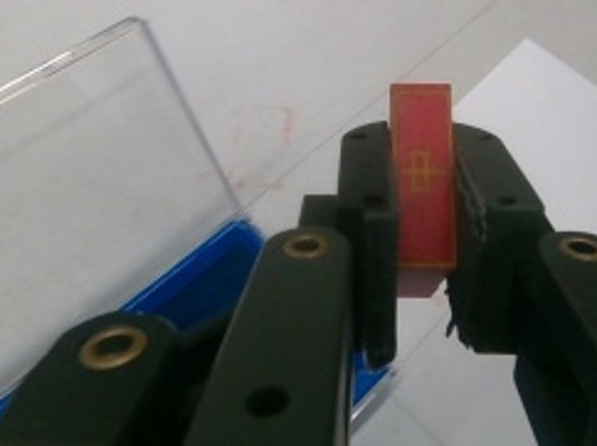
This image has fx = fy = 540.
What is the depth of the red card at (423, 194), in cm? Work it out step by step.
True span ≈ 4.4 cm
Endpoints: (423, 85), (423, 296)
Apparent span = 296 - 85 = 211 px
Depth = focal length · true span / apparent span = 540 · 4.4 / 211 = 11.3 cm
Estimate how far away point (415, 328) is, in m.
0.213
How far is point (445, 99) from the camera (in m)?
0.108
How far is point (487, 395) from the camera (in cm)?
20.6
